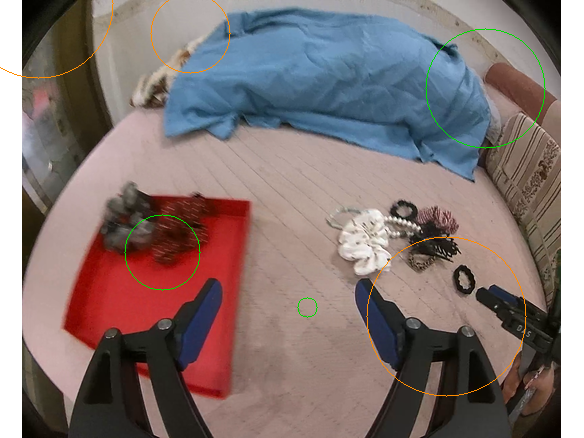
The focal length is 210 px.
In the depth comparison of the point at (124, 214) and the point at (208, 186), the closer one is the point at (124, 214).
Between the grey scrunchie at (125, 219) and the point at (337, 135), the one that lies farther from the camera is the point at (337, 135).
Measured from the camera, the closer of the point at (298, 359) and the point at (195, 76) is the point at (298, 359).
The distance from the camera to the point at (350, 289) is 9.6 in.
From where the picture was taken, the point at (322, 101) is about 17.0 in away.
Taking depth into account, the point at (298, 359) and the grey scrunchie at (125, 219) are 10.9 in apart.
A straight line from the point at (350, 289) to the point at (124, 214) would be 12.5 in long.
